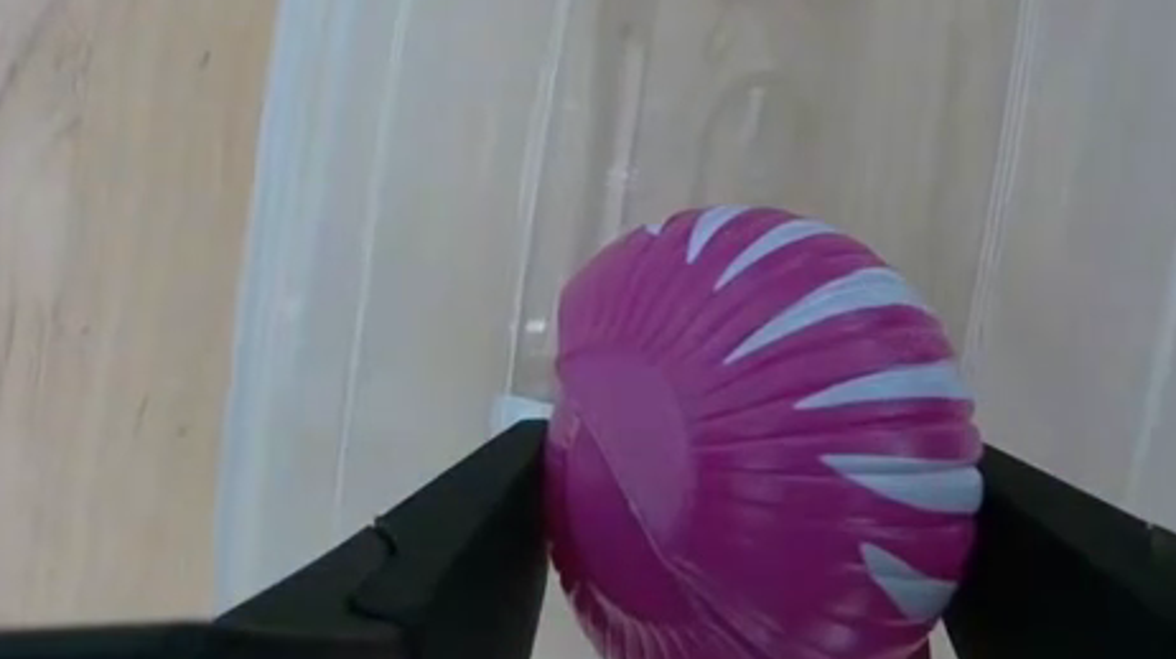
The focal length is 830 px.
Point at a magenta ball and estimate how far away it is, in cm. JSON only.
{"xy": [767, 489], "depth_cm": 7.6}
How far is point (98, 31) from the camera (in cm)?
15.2
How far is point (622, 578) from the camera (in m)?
0.082
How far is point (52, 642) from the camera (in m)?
0.035
